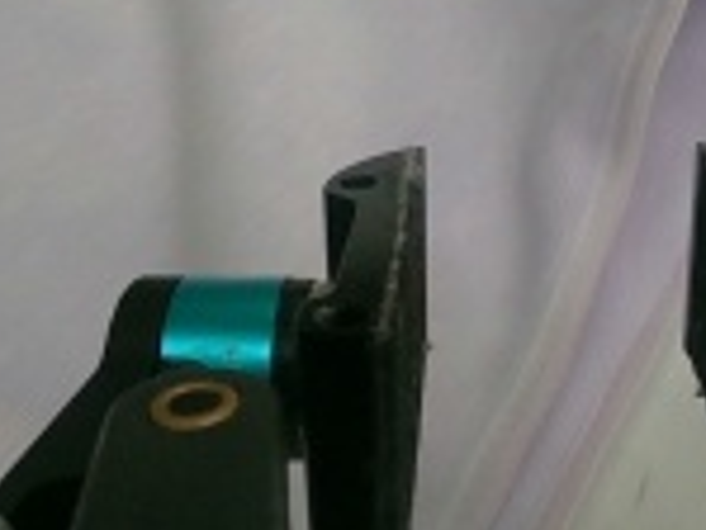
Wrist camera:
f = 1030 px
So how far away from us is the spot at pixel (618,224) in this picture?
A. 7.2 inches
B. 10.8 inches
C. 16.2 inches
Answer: A
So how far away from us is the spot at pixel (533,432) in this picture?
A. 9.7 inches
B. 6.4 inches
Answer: B
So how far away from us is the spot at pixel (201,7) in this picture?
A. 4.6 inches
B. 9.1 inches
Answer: B
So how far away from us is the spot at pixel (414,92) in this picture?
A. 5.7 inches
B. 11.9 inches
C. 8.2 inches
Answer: C
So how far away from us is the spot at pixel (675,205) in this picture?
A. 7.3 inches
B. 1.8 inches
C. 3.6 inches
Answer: A
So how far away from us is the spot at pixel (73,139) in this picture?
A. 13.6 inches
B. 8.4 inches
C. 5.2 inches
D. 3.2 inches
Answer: B
